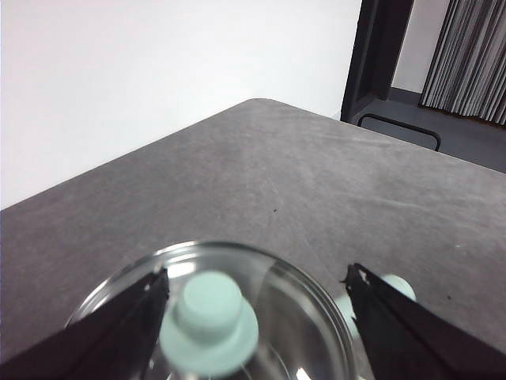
Could you work out how far sideways the hand must move to line up with the knob at (x=209, y=321), in cm? Use a full sentence.
Answer: Laterally, the knob at (x=209, y=321) lies away from the gripper tips by 2.4 cm left.
How far to go forward till I'm level with the knob at (x=209, y=321), in cm? Use a full sentence.
Answer: Along the tool axis, the knob at (x=209, y=321) sits beyond the tool tip by 3.0 cm.
To aim at the knob at (x=209, y=321), must I shift up or down in what my camera sees? Use a full sentence.
Answer: Per the wrist feed, pointing the jaws at the knob at (x=209, y=321) needs a move down.
